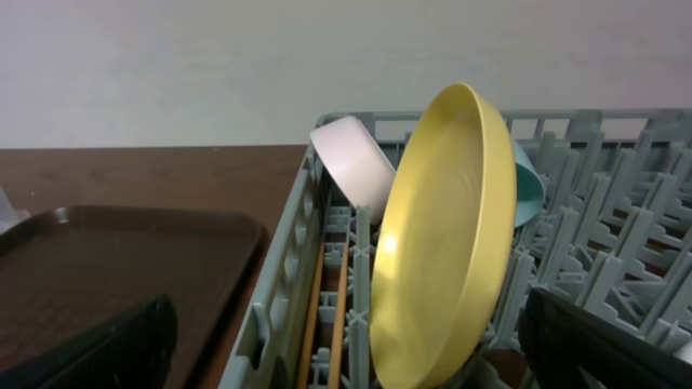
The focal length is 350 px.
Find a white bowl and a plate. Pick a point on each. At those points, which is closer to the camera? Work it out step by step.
White bowl: at (359, 166), depth ≈ 30.8 cm
Plate: at (448, 223), depth ≈ 24.1 cm
Depths: 24.1 < 30.8
Closer: plate
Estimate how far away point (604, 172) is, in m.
0.439
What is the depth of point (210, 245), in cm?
38.5
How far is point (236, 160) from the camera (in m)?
0.571
